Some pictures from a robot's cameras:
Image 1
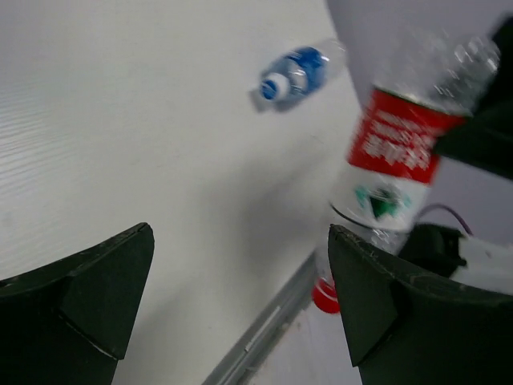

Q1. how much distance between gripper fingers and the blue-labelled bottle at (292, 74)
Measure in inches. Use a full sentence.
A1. From the end effector fingertips to the blue-labelled bottle at (292, 74) it is 12 inches.

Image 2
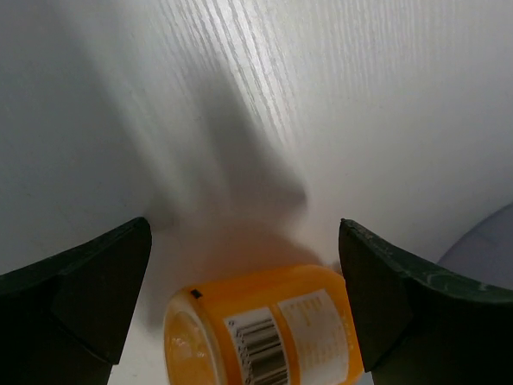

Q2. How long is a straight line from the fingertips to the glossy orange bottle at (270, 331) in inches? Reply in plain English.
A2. Distance from the fingertips to the glossy orange bottle at (270, 331): 2 inches.

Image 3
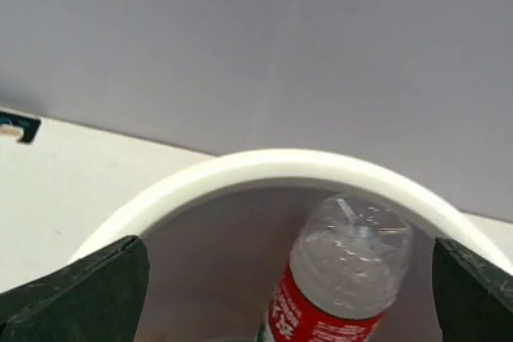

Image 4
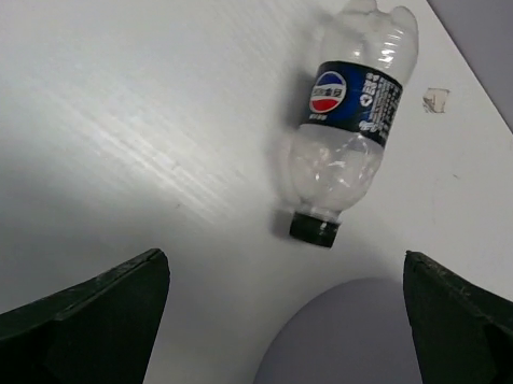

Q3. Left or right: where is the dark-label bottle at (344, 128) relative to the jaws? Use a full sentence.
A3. Horizontally, the dark-label bottle at (344, 128) is offset from the gripper to the right.

